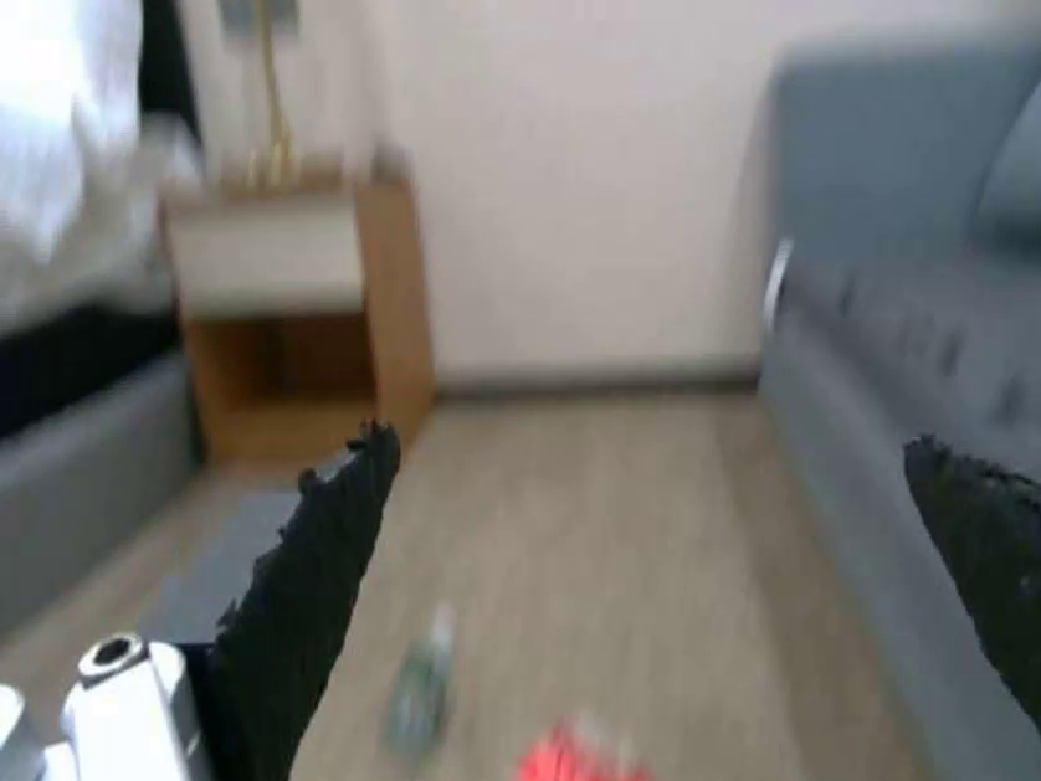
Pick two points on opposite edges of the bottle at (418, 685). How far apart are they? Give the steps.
Real size ≈ 5.7 cm
Opposite edges: (395, 683), (446, 688)
Apparent size = sqrt((446 - 395)^2 + (688 - 683)^2) = 51 px
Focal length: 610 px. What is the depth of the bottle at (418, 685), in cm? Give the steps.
Depth = focal length * real size / apparent size = 610 * 5.7 / 51 = 68.2 cm
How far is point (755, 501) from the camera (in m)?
1.092
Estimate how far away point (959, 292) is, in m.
0.763
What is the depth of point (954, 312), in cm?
68.5
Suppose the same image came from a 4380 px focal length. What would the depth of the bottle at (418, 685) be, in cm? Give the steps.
Depth = focal length * real size / apparent size = 4380 * 5.7 / 51 = 489.5 cm
